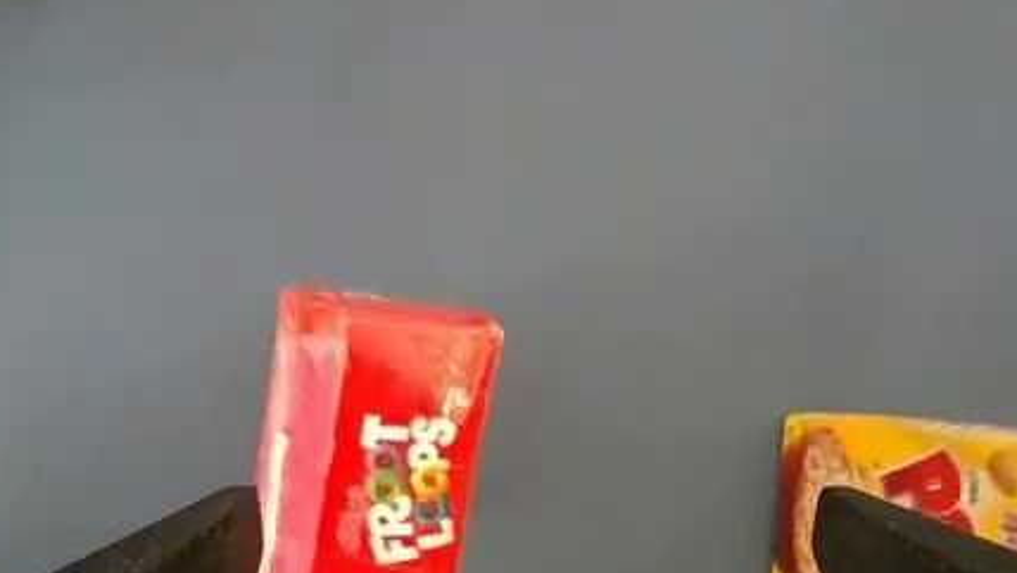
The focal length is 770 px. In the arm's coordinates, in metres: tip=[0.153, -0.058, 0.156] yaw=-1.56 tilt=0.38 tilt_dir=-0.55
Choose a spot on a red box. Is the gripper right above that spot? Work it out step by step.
Red box: at (374, 474)
Spot straight below the gripper: (475, 473)
Error right in the picture ≈ -0.020 m
Error up in the picture ≈ 0.000 m
Picture right, in the arm's axes = (cos(yaw), sin(yaw)) = (cos(-1.56), sin(-1.56)) = (0.011, -1.000)
Picture up, in the arm's axes = (-sin(yaw), cos(yaw)) = (1.000, 0.011)
Move = error right × picture right + error up × picture up = -0.020 × (0.011, -1.000) + 0.000 × (1.000, 0.011) = (0.000, 0.020) m
New position = tip + move = (0.153, -0.058) + (0.000, 0.020) = (0.153, -0.038) m
Length of the move = √(0.000² + 0.020²) = 0.02000 m
Lined up (within 0.02 m)? 0.02000 ≥ 0.02, so no
